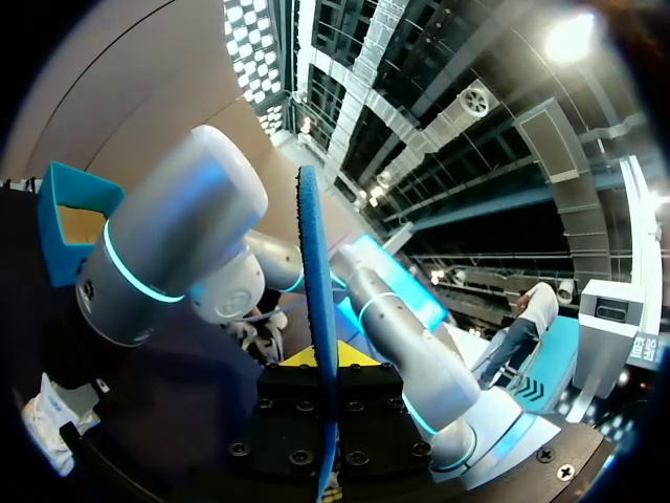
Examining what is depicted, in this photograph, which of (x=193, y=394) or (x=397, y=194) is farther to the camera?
(x=397, y=194)

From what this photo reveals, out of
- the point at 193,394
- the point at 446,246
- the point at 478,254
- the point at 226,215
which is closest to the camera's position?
the point at 226,215

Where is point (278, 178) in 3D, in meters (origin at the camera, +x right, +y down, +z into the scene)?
(-0.607, -0.874, 2.329)

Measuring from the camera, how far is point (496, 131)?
9.253ft

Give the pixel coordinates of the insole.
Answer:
(319, 315)

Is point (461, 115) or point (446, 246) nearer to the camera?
point (461, 115)

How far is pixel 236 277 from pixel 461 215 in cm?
586.9

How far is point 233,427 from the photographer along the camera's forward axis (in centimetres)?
45.0

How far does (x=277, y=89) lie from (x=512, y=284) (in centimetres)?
950.2

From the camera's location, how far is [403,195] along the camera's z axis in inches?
272.62

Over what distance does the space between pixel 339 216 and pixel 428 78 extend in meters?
3.413

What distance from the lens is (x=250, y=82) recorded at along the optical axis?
434.7 cm

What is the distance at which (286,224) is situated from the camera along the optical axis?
89.06 inches

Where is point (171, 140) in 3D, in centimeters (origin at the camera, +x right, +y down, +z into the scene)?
(-162.1, -115.8, 154.6)

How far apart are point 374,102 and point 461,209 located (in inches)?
131.15

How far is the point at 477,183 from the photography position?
418.8cm

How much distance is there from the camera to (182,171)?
107 millimetres

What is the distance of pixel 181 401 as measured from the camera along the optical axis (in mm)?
371
